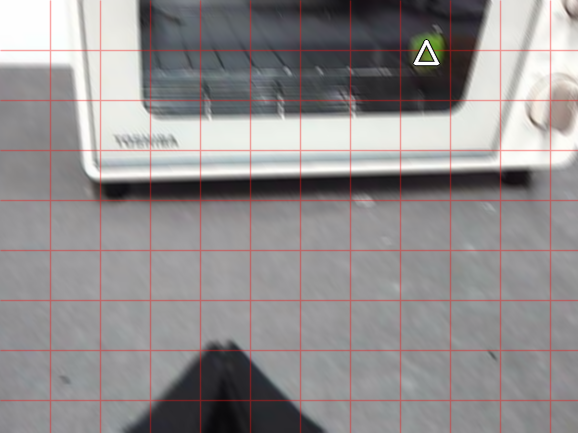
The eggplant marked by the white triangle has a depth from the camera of 40 centimetres.
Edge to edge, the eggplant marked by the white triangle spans 2 centimetres.
